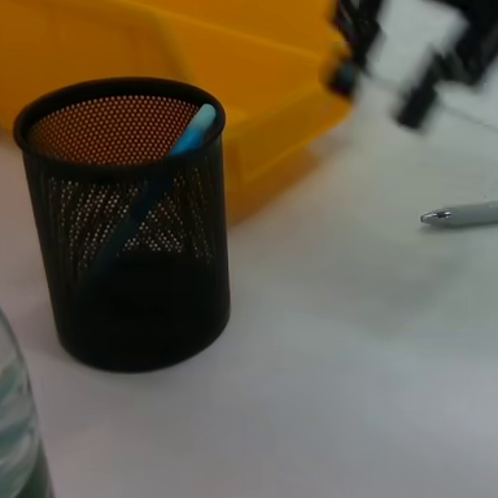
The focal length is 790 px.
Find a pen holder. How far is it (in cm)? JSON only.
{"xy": [135, 313], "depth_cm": 33.2}
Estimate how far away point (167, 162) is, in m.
0.300
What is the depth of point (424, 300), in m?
0.395
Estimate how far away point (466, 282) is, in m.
0.410
